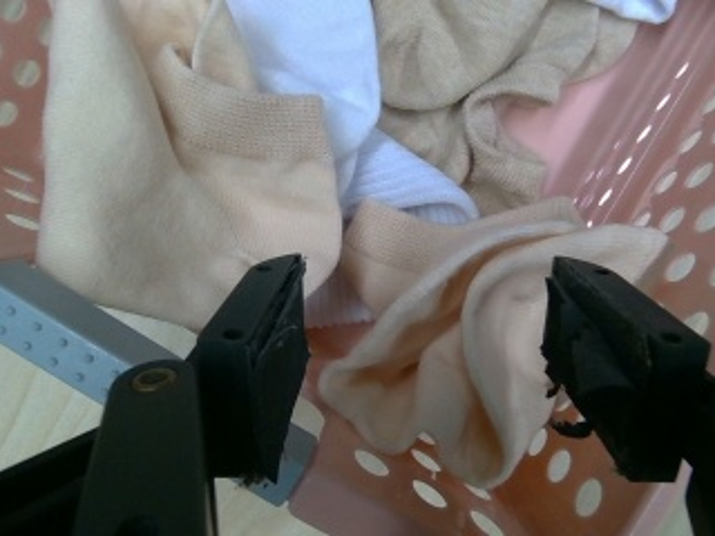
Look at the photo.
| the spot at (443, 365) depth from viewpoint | 12 centimeters. |
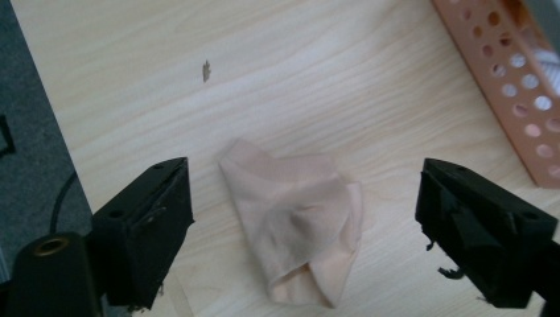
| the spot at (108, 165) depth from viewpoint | 20 centimeters. |
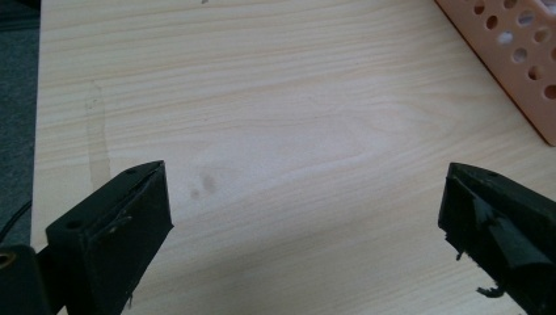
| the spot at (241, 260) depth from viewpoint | 14 centimeters. |
